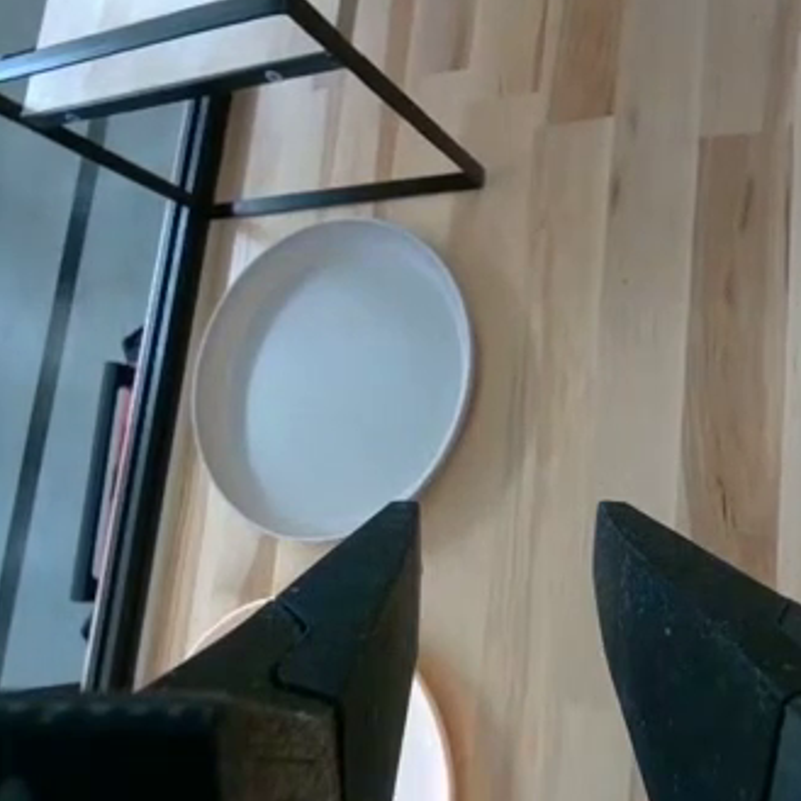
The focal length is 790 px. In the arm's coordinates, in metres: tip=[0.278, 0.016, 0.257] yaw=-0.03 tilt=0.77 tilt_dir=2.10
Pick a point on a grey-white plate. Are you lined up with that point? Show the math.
Grey-white plate: pixel (332, 376)
Spot straight below the gripper: (760, 599)
Offset right in the picture ≈ -0.221 m
Offset up in the picture ≈ 0.131 m
Picture right, in the arm's axes = (cos(yaw), sin(yaw)) = (cos(-0.03), sin(-0.03)) = (1.000, -0.030)
Picture up, in the arm's axes = (-sin(yaw), cos(yaw)) = (0.030, 1.000)
Move = offset right × picture right + offset up × picture up = -0.221 × (1.000, -0.030) + 0.131 × (0.030, 1.000) = (-0.217, 0.138) m
Goal = tip + move = (0.278, 0.016) + (-0.217, 0.138) = (0.061, 0.154) m
Length of the move = √((-0.217)² + 0.138²) = 0.257 m
Lined up (within 0.02 m)? 0.257 ≥ 0.02, so no
